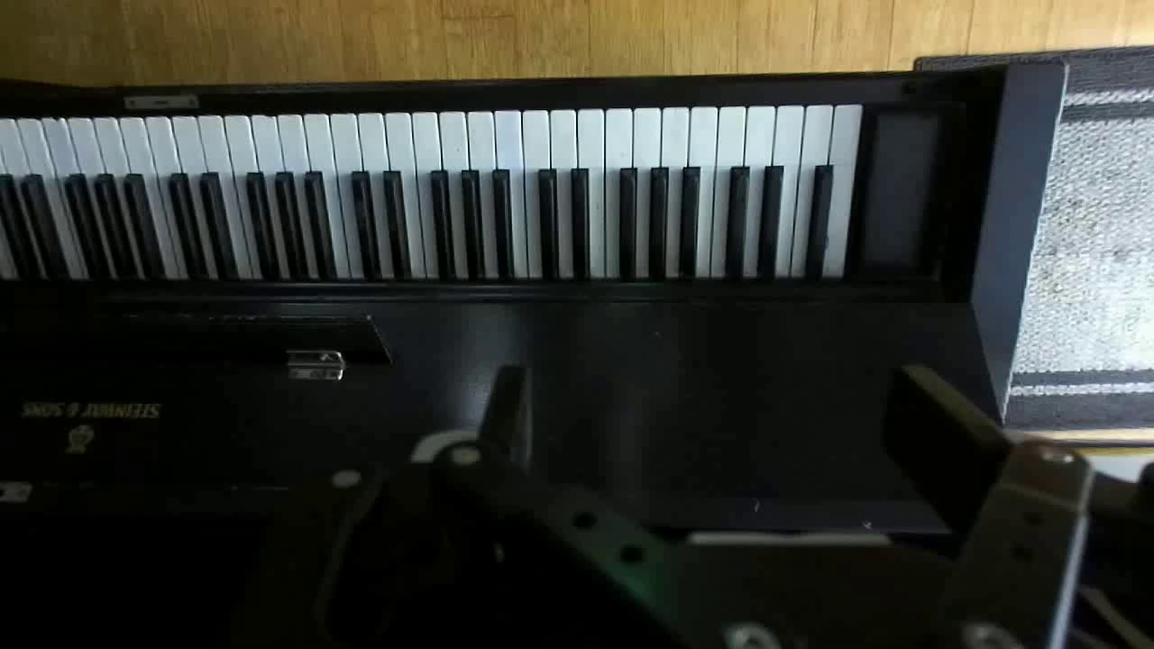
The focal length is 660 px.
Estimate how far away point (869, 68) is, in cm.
121.4
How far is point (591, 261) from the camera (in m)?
0.59
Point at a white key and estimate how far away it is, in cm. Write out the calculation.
Pixel: (819, 114)
Edge pixels: (802, 276), (819, 105)
Size in pixels = sqrt((819 - 802)^2 + (276 - 105)^2) = 172 px
Physical size ≈ 14.3 cm
Distance = focal length * physical size / size in pixels = 660 * 14.3 / 172 = 54.9 cm
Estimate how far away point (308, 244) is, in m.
0.60
